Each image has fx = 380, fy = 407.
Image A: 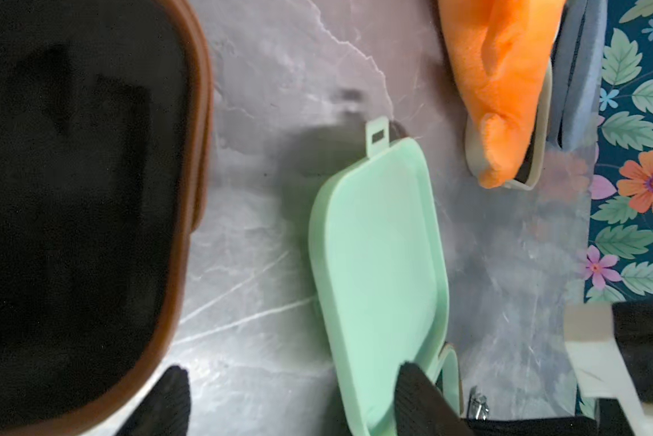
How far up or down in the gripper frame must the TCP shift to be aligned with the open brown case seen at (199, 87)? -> 0.059 m up
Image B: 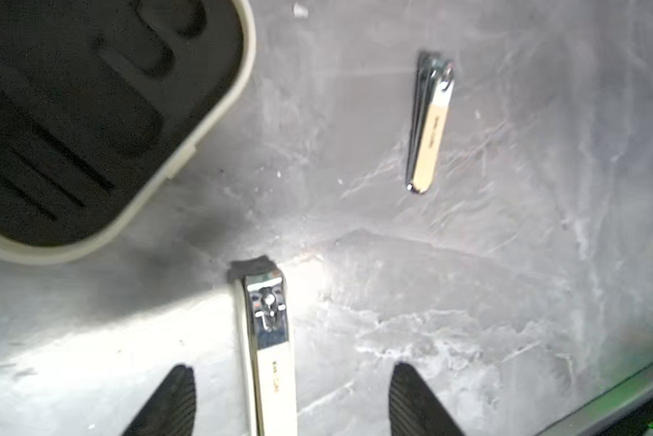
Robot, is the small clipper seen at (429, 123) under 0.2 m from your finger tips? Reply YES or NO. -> YES
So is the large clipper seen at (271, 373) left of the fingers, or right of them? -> Left
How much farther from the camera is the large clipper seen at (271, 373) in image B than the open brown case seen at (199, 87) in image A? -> 0.043 m
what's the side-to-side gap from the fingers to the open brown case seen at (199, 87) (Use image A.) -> 0.027 m to the left
